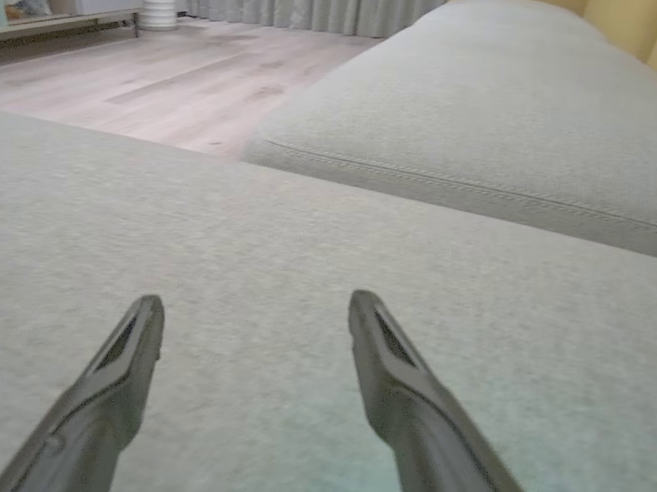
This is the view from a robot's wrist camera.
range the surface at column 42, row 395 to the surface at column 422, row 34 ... 1042 mm
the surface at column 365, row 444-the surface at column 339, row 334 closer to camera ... the surface at column 365, row 444
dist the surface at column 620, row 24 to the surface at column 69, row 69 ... 2069 mm
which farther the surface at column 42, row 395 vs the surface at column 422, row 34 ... the surface at column 422, row 34
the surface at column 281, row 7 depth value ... 3443 mm
